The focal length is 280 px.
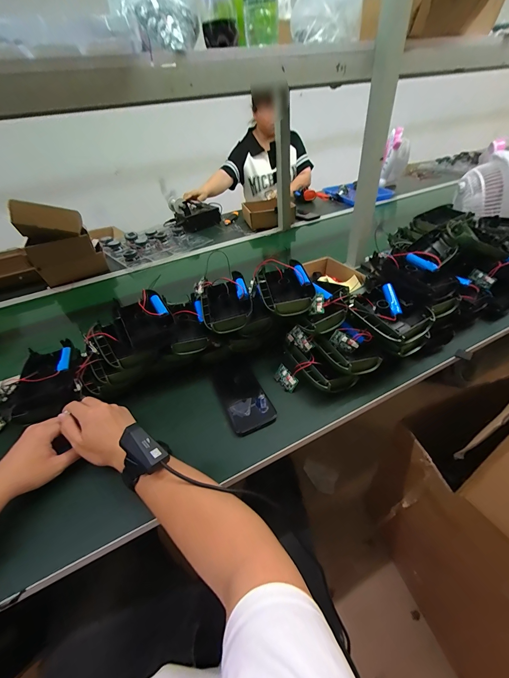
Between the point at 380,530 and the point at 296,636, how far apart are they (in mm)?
922

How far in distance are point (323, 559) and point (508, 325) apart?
0.877 metres

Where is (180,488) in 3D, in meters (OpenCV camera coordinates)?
(-0.095, 0.191, 0.352)

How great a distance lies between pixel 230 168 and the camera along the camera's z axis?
1.504 meters

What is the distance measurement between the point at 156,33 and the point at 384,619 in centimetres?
141.6

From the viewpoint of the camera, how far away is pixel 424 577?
810 millimetres

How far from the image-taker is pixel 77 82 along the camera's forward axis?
0.413m

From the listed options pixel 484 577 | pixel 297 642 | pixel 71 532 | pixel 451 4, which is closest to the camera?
pixel 297 642

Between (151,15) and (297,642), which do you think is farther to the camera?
(151,15)

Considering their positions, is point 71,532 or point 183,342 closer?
point 71,532

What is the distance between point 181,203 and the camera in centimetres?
117.4

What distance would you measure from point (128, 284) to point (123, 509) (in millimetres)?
822

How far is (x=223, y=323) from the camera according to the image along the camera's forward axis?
501 millimetres

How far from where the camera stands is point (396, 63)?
579 millimetres

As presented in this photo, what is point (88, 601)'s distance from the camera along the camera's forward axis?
0.433 meters

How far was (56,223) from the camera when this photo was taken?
842 mm

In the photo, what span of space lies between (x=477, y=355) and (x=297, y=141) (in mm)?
1464

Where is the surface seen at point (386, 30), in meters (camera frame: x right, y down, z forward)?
(0.261, -0.611, 0.546)

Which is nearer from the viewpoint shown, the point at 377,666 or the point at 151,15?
the point at 151,15

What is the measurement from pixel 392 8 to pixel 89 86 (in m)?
0.583

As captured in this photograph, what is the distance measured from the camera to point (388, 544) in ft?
2.965

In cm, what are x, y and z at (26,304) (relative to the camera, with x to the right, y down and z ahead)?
(-76.9, -11.5, 93.0)

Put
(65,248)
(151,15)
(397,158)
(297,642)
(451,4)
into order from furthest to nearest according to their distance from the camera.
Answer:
1. (397,158)
2. (65,248)
3. (451,4)
4. (151,15)
5. (297,642)
